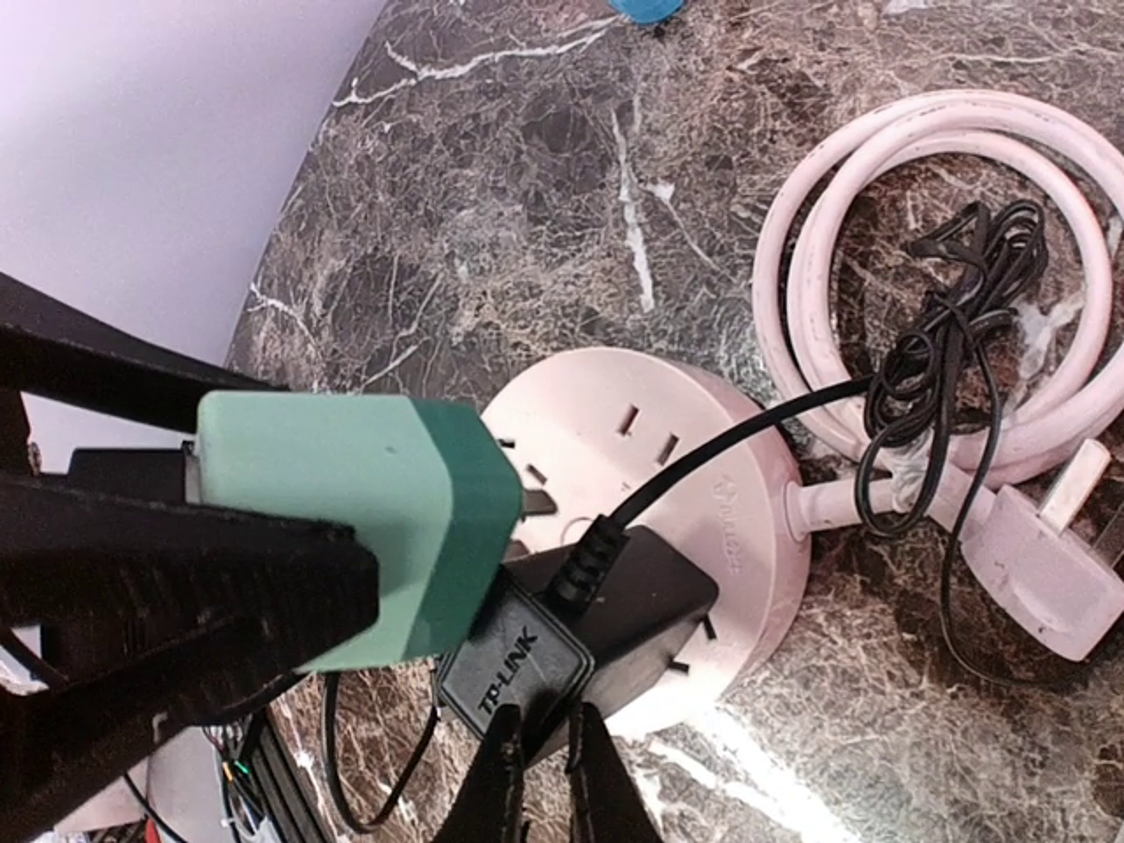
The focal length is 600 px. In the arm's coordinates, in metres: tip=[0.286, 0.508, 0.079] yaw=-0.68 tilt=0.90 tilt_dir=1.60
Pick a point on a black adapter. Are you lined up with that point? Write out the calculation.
Black adapter: pixel (536, 657)
Spot straight below the gripper: (639, 691)
Error right in the picture ≈ 0.001 m
Error up in the picture ≈ 0.014 m
Picture right, in the arm's axes = (cos(yaw), sin(yaw)) = (cos(-0.68), sin(-0.68)) = (0.778, -0.629)
Picture up, in the arm's axes = (-sin(yaw), cos(yaw)) = (0.629, 0.778)
Move = error right × picture right + error up × picture up = 0.001 × (0.778, -0.629) + 0.014 × (0.629, 0.778) = (0.010, 0.010) m
Target = tip + move = (0.286, 0.508) + (0.010, 0.010) = (0.296, 0.518) m
Length of the move = √(0.010² + 0.010²) = 0.014 m
Lined up (within 0.02 m)? 0.014 < 0.02, so yes
